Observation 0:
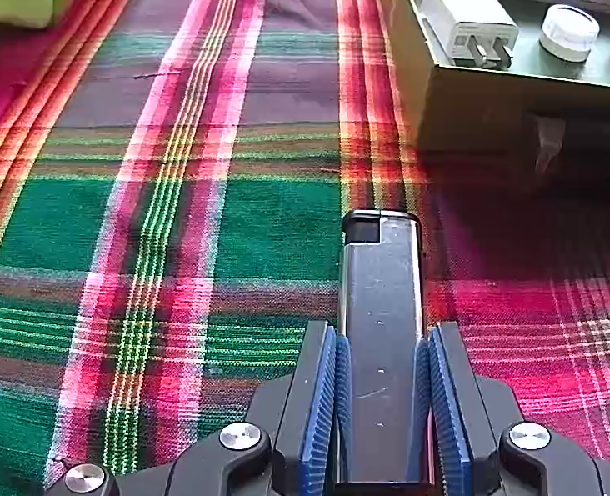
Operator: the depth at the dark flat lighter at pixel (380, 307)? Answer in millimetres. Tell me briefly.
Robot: Its depth is about 123 millimetres.
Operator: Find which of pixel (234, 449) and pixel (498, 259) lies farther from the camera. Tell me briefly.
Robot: That's pixel (498, 259).
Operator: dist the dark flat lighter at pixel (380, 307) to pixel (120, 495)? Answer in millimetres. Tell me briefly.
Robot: Approximately 75 millimetres.
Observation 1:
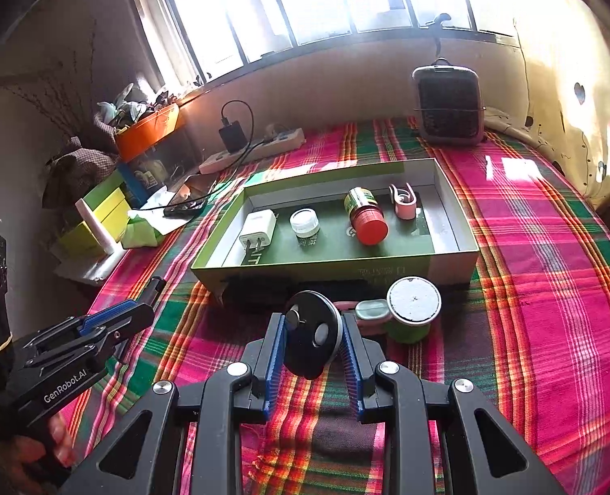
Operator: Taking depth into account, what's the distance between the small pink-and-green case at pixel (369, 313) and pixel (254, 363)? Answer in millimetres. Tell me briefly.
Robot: Around 93 millimetres.
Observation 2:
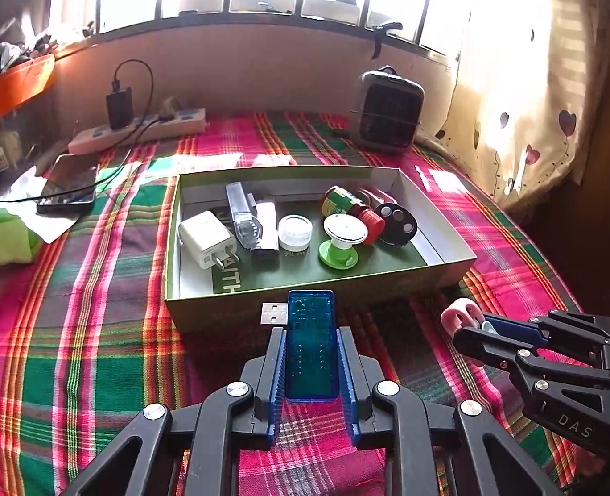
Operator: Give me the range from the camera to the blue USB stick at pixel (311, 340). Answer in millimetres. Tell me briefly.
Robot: Close to 115 millimetres.
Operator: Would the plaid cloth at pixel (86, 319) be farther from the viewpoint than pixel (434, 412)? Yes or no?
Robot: Yes.
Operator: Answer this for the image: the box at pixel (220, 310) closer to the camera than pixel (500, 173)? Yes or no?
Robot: Yes.
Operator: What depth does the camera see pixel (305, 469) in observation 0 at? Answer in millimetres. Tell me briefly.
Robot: 77 millimetres.
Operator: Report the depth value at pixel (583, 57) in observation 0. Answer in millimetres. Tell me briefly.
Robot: Roughly 210 millimetres from the viewpoint.
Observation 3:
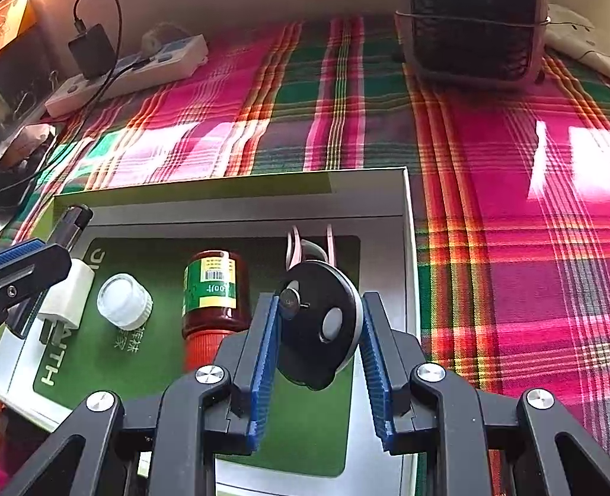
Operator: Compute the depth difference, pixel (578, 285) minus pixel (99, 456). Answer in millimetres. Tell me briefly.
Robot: By about 94 millimetres.
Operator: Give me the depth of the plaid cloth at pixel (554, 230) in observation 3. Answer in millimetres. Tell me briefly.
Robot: 168 millimetres or so.
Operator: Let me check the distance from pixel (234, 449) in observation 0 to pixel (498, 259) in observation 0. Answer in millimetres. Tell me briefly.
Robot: Estimated: 103 millimetres.
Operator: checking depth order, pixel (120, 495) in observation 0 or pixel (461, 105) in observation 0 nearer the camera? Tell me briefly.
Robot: Closer: pixel (120, 495) in observation 0
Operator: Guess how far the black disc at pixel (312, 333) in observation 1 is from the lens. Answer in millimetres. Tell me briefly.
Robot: Approximately 108 millimetres.
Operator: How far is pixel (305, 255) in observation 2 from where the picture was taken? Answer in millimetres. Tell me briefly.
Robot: Estimated at 228 millimetres.
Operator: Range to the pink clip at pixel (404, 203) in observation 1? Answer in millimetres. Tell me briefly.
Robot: The depth is 238 millimetres.
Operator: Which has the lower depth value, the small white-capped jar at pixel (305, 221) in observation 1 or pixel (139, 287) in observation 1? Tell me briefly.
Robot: The small white-capped jar at pixel (305, 221) in observation 1 is closest.
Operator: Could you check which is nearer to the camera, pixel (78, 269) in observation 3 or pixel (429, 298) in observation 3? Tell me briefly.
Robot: The nearer one is pixel (429, 298) in observation 3.
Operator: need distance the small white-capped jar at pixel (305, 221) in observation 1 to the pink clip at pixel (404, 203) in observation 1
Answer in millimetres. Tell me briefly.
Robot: I'd say 103 millimetres.
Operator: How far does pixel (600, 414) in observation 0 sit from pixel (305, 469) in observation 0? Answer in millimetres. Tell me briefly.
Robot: They're about 90 millimetres apart.
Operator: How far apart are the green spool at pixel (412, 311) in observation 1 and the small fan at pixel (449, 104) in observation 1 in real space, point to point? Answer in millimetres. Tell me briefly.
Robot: Around 343 millimetres, point to point.
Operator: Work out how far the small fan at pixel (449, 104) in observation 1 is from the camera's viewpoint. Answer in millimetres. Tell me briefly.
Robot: Estimated at 291 millimetres.
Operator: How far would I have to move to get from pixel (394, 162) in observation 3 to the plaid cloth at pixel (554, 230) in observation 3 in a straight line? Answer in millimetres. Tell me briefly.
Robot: Roughly 108 millimetres.
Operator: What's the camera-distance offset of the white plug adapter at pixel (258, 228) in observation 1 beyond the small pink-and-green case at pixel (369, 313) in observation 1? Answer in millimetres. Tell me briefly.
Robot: Just about 110 millimetres.
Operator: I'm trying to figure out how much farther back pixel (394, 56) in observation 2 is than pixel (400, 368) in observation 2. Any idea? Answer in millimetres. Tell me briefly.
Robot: The gap is 319 millimetres.
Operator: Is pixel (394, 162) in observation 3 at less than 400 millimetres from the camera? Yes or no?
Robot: Yes.
